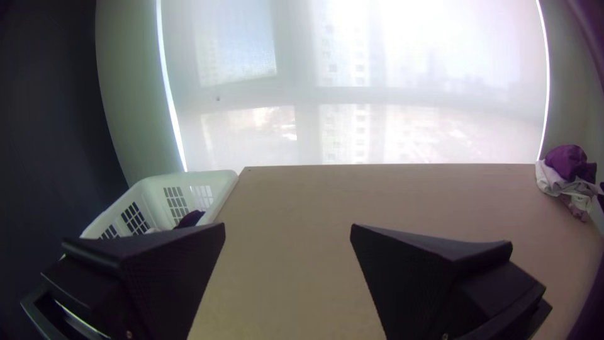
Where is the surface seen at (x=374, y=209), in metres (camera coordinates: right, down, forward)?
(0.172, 0.068, 0.398)

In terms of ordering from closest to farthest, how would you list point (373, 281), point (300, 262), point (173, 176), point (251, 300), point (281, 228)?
point (373, 281) < point (251, 300) < point (300, 262) < point (281, 228) < point (173, 176)

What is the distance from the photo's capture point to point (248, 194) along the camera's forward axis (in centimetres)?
50.1

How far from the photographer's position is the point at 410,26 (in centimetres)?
52.6

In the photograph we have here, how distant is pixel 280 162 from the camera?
0.841m

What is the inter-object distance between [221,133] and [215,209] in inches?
18.38

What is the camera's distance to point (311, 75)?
26.64 inches

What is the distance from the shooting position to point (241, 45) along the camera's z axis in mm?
654

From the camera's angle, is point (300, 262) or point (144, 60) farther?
point (144, 60)

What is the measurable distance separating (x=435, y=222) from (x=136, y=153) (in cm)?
129.1

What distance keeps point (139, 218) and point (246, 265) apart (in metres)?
0.530

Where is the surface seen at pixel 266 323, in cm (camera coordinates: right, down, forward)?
(-2.5, 18.3, 22.1)

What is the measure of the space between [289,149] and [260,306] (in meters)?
0.627

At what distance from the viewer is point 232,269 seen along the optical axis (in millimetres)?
305

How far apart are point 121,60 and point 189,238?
3.966ft

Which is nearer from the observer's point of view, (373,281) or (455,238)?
(373,281)

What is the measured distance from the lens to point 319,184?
50.5cm

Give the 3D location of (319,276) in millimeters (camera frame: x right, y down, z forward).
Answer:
(46, 144, 281)

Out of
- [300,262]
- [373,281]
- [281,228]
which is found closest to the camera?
[373,281]

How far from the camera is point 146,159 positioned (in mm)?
978

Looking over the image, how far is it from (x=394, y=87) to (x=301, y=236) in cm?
60.7

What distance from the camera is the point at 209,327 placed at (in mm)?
214

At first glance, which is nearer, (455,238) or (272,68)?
(455,238)
